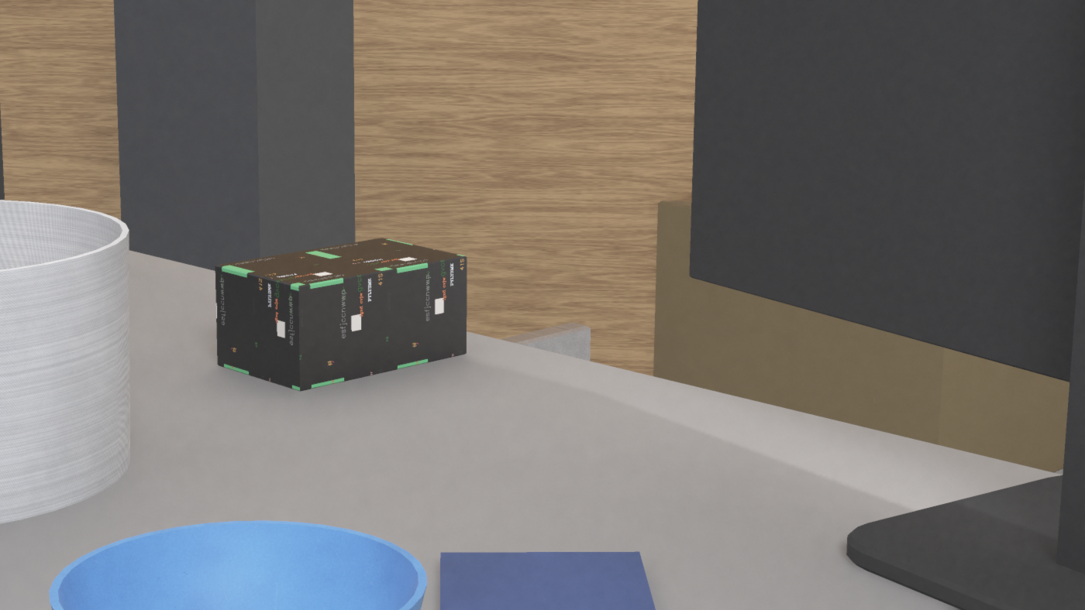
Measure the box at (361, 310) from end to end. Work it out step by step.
Physical span ≈ 14.8 cm
Edge pixels: (217, 334), (465, 294)
Span in pixels = sqrt((465 - 217)^2 + (334 - 294)^2) = 251 px
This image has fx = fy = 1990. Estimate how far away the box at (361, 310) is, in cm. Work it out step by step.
Distance from the camera = focal length * physical span / span in pixels = 1990 * 14.8 / 251 = 117.3 cm
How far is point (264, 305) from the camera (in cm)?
112.1
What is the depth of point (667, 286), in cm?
353.6
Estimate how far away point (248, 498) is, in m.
0.928
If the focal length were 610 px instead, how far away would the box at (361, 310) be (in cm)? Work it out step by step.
Distance from the camera = focal length * physical span / span in pixels = 610 * 14.8 / 251 = 36.0 cm
